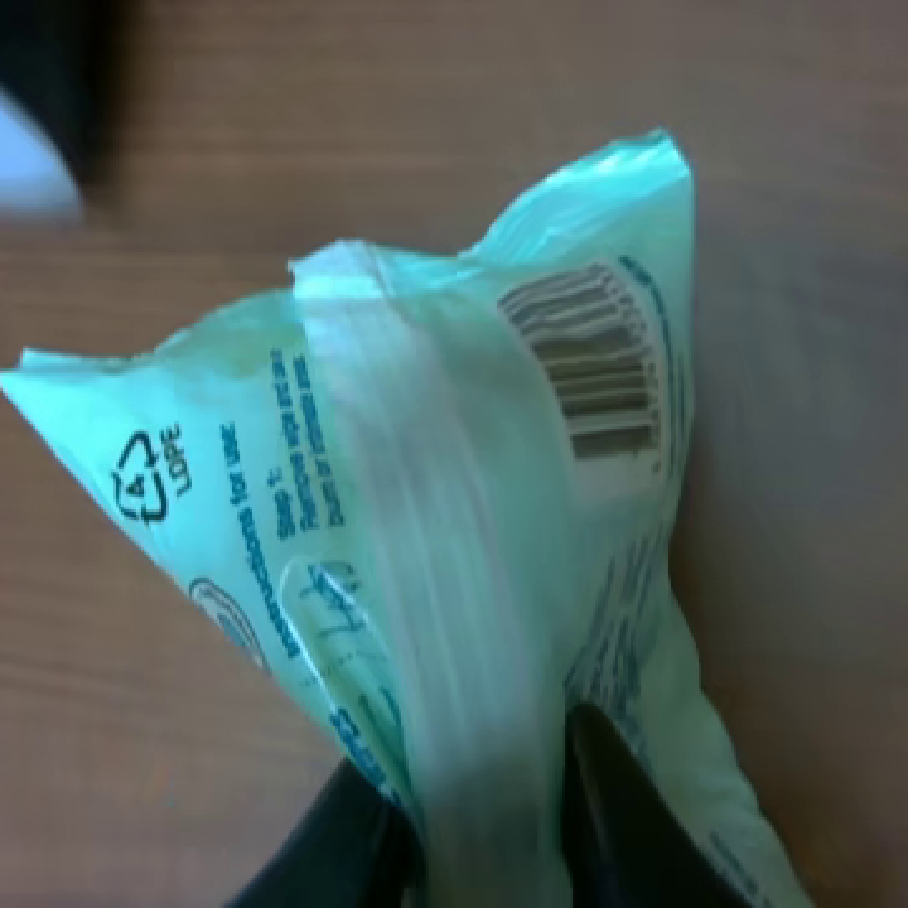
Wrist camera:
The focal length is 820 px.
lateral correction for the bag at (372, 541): left
